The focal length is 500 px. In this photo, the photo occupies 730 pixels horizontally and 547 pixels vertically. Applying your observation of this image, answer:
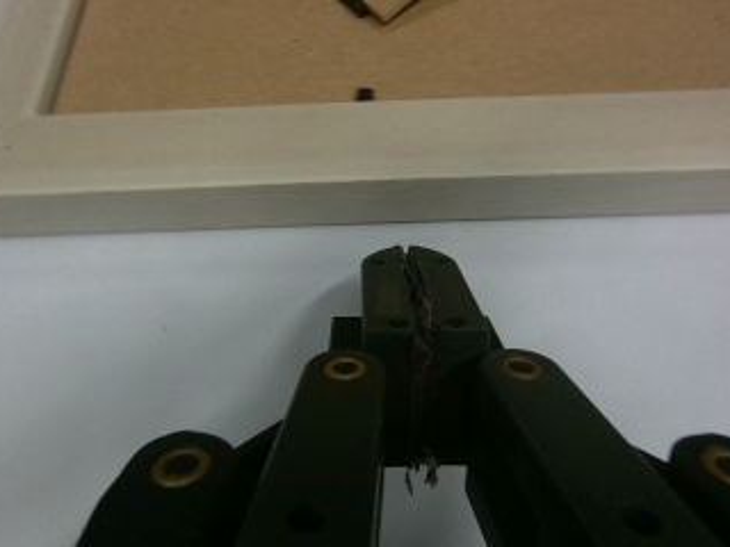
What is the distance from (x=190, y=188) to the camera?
0.119 metres

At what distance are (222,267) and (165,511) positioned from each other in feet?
0.260

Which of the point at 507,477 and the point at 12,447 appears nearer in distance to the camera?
the point at 507,477

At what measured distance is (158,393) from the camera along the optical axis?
0.363 feet

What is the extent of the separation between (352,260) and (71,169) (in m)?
0.074

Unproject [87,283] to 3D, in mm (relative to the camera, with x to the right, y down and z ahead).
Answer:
(-69, 3, 122)

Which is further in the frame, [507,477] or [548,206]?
[548,206]

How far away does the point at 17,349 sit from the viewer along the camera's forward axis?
0.378 feet

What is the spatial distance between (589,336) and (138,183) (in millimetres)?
112

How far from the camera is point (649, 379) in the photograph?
0.109m

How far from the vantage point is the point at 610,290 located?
0.118 meters

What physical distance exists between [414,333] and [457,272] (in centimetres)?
2.1

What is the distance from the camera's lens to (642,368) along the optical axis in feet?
0.360

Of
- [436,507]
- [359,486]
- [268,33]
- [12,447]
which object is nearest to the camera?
[359,486]

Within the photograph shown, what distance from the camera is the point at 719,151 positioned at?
0.119 m

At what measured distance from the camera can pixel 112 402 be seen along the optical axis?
11.0 centimetres

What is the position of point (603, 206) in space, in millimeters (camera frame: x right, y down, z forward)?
(60, -17, 126)

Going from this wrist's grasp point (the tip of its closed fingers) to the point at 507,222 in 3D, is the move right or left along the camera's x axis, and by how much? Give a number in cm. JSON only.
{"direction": "right", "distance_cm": 2.9}

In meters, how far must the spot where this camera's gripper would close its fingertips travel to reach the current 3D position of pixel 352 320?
0.025

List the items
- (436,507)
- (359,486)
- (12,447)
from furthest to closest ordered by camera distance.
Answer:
(12,447), (436,507), (359,486)

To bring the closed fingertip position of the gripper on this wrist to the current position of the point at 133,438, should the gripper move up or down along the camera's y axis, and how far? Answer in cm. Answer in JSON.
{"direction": "down", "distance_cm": 2.8}

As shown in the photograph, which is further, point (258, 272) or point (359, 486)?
point (258, 272)

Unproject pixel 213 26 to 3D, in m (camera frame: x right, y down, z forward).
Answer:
(-0.050, -0.082, 0.162)

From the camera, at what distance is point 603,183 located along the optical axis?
4.73 inches

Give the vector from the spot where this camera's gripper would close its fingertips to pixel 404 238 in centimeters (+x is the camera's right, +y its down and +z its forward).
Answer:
(0.1, -1.6, -0.2)

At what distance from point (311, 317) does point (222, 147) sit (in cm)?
4.9

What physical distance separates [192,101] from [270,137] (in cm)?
4.9
